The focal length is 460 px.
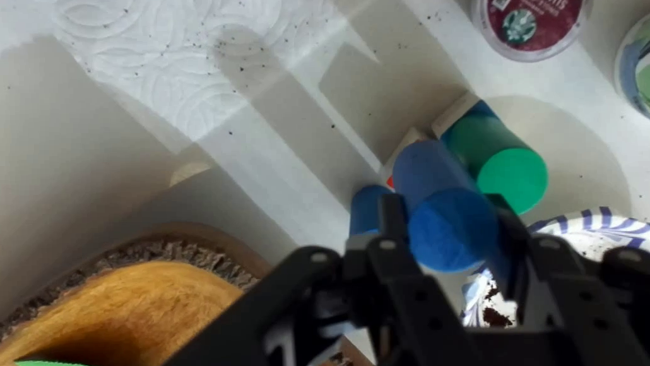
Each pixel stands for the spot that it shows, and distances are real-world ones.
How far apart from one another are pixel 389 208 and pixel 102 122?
0.195 metres

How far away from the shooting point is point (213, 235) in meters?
0.237

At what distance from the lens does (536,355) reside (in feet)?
0.289

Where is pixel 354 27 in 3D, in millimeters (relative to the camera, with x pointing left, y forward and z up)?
(-16, 244, 82)

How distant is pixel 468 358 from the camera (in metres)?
0.076

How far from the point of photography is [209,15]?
24.8 centimetres

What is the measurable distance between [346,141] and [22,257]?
0.221 metres

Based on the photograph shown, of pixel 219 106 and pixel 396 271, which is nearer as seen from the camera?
pixel 396 271

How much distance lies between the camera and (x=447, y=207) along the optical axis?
0.493 feet

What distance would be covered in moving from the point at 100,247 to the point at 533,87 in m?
0.278

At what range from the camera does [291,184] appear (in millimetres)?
279

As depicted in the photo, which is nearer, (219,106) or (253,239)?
(219,106)

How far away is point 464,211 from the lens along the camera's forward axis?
0.150m

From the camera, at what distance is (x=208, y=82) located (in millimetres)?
261

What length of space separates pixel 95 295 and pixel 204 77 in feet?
0.450

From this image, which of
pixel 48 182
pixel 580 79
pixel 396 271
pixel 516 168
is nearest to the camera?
pixel 396 271

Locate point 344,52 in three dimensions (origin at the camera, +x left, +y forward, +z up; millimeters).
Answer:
(-11, 249, 70)

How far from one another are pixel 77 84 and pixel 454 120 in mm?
207

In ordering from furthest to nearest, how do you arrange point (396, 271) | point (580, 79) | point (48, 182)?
point (48, 182) → point (580, 79) → point (396, 271)

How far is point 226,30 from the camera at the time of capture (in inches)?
9.86

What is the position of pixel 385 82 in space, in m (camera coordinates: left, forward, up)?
(-0.033, 0.253, 0.055)

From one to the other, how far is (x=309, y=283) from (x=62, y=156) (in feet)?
0.762

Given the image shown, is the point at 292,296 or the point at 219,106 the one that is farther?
the point at 219,106
